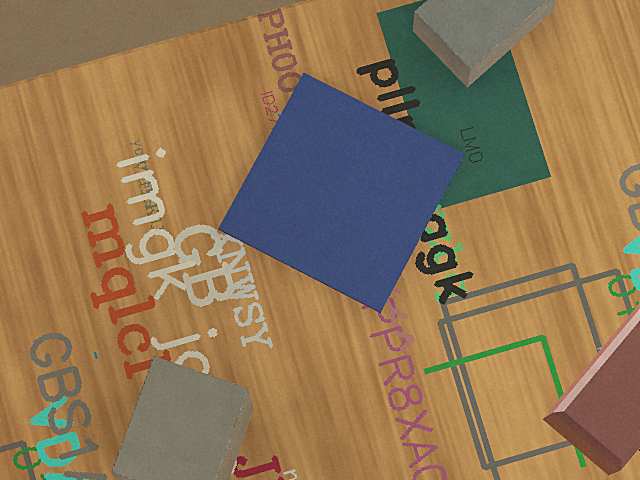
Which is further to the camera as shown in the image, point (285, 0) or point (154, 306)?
point (285, 0)

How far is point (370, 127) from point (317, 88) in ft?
0.09

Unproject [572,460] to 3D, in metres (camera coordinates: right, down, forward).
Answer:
(0.106, 0.092, 1.072)

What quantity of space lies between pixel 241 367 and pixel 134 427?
8.0 centimetres

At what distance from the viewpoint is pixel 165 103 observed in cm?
110.6

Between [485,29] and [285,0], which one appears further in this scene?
[285,0]

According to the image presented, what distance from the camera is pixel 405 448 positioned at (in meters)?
1.07

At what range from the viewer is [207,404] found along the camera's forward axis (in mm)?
1017

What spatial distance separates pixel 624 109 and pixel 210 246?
7.40 inches

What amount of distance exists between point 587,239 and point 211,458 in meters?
0.20

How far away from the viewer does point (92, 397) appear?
1.08 meters

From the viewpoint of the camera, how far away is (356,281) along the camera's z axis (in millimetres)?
1086

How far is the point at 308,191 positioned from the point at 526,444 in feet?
0.47

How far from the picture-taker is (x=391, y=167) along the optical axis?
3.598 ft

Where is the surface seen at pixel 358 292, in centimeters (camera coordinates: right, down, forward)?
(1.6, 2.2, 108.5)

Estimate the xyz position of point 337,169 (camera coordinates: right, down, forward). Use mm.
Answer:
(7, -30, 1097)

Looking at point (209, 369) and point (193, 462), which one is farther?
point (209, 369)

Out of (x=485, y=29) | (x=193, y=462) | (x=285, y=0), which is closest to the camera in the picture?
(x=193, y=462)

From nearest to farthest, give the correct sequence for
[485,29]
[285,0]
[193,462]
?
[193,462] < [485,29] < [285,0]

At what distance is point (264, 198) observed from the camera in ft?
3.59

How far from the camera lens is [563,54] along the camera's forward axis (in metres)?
1.11

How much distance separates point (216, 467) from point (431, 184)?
0.17 meters

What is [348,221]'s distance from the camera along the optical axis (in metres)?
1.09
